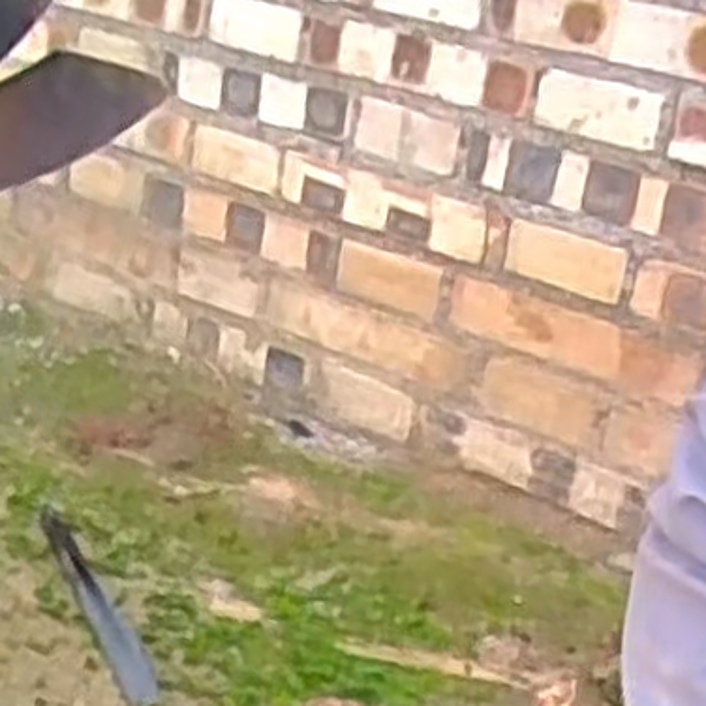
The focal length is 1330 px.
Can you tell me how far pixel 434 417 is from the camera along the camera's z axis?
129.7 cm

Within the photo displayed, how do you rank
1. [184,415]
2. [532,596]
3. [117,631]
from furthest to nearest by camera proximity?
[184,415] > [532,596] > [117,631]

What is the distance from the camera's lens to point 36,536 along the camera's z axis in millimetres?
1083

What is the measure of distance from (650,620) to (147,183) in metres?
1.178

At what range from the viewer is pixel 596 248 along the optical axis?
3.809 feet

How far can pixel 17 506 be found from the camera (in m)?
1.130

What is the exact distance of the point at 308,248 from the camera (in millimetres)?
1333

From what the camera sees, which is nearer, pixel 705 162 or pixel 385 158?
pixel 705 162

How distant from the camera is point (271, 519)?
1163 millimetres

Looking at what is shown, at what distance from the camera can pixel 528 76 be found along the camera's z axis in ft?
3.811

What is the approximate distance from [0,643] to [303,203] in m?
0.557

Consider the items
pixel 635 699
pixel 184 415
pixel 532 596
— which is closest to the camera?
pixel 635 699

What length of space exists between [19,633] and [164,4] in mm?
701

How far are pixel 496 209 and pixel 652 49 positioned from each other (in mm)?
202

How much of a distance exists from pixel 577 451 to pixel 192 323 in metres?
0.458

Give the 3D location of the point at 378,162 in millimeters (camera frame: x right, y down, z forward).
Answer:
(24, -182, 1263)

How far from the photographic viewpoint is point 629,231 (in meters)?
1.141

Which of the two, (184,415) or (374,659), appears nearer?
(374,659)

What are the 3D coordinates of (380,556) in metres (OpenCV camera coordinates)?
(0.023, 0.170, 1.132)

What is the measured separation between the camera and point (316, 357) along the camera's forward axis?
135.7 cm

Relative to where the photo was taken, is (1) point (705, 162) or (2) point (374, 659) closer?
(2) point (374, 659)

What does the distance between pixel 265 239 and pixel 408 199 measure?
0.179m

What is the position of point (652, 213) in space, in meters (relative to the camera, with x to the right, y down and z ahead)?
(0.255, -0.119, 1.132)
